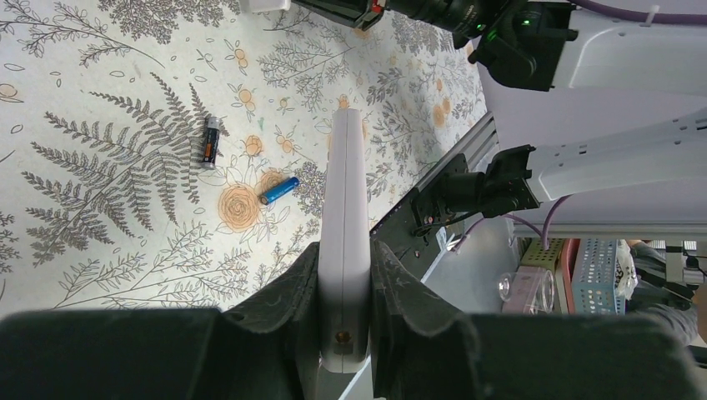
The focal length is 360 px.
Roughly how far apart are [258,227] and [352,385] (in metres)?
0.218

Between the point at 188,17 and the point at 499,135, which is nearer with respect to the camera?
the point at 188,17

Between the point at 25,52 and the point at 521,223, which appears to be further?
the point at 521,223

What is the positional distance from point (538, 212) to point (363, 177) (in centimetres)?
81.7

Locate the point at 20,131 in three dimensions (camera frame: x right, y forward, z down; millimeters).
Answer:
(-191, 203, -41)

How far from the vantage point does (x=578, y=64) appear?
328mm

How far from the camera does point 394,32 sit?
1.674 feet

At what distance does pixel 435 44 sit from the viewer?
607 mm

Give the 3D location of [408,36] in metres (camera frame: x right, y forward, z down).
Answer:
(0.081, 0.540, -0.254)

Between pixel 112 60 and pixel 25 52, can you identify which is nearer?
pixel 25 52

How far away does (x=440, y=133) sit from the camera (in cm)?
60.4

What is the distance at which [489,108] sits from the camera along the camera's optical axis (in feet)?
2.618

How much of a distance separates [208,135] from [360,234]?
8.28 inches

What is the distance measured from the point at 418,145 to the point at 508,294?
1.540 feet

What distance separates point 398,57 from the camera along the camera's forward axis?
1.682 ft

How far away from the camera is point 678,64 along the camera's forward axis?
11.97 inches

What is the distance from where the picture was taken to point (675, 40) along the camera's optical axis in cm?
29.3
